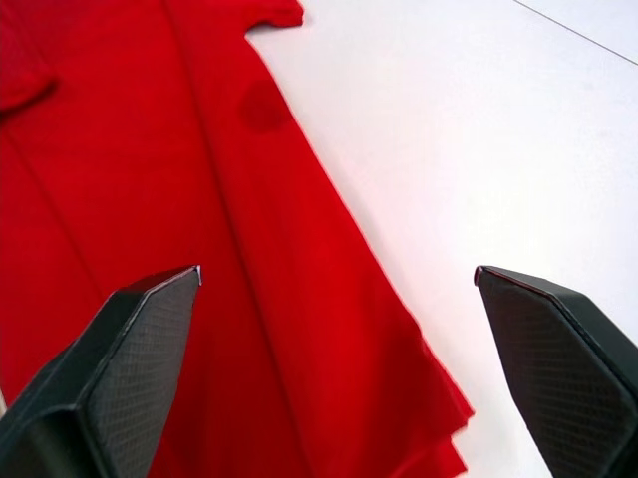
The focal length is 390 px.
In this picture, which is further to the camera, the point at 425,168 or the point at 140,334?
the point at 425,168

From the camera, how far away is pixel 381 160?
0.655 feet

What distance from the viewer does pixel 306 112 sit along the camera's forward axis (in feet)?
0.74

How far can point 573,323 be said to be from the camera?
0.216ft

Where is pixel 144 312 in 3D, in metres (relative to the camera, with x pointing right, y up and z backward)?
(-0.032, -0.014, -0.070)

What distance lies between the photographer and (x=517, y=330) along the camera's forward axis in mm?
83

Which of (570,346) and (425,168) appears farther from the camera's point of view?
(425,168)

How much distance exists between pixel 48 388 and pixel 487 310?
0.304 ft

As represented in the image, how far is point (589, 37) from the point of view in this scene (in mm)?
246

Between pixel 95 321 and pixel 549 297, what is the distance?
0.269 feet

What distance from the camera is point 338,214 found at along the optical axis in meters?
0.17

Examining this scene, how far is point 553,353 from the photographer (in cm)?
7.0

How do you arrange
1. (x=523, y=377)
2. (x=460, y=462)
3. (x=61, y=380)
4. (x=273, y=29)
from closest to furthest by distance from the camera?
(x=61, y=380) < (x=523, y=377) < (x=460, y=462) < (x=273, y=29)

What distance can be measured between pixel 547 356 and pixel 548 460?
1.9 cm

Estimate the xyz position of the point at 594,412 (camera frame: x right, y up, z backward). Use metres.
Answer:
(0.043, -0.028, -0.061)

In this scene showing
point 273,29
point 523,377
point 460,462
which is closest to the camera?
point 523,377

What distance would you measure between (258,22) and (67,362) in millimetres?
267

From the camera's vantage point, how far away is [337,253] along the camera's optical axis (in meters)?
0.16

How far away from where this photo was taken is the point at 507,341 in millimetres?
88

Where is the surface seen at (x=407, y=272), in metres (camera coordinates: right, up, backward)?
(0.036, -0.016, -0.161)

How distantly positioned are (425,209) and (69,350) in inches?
5.94

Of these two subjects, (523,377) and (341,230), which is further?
(341,230)

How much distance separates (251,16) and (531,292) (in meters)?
0.27
